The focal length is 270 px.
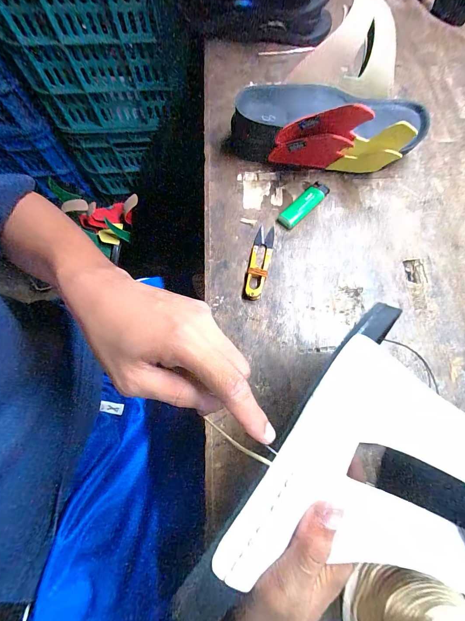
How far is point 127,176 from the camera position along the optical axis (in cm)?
81.3

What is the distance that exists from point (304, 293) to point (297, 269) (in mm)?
31

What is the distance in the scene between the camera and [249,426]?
16.8 centimetres

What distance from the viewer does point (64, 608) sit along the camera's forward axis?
310 mm

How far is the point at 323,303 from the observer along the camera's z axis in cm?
30.9

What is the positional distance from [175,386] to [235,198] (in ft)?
0.892

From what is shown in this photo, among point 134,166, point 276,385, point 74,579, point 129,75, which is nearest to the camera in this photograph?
point 276,385

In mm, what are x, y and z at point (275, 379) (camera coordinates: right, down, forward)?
(46, 73, 283)

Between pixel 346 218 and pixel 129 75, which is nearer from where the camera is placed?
pixel 346 218

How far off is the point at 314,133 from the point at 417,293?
0.734 ft

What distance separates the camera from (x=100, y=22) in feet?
1.584

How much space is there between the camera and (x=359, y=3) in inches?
11.85

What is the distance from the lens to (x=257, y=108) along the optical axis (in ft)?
1.141

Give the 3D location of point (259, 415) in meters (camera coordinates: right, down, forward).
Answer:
(0.018, 0.067, 0.172)

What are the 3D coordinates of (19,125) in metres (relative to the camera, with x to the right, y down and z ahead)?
(-0.489, -0.425, 0.637)

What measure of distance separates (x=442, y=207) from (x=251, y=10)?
0.412 m

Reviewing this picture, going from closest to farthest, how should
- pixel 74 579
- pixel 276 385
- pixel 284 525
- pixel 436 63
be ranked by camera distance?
pixel 284 525, pixel 276 385, pixel 74 579, pixel 436 63

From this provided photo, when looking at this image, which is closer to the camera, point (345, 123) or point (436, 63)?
point (345, 123)

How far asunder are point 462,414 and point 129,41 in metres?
0.749

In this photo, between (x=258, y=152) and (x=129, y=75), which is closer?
(x=258, y=152)

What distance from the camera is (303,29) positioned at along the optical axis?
453 millimetres

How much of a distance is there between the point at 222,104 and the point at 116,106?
35.6 centimetres

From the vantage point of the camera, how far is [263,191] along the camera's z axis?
362 mm
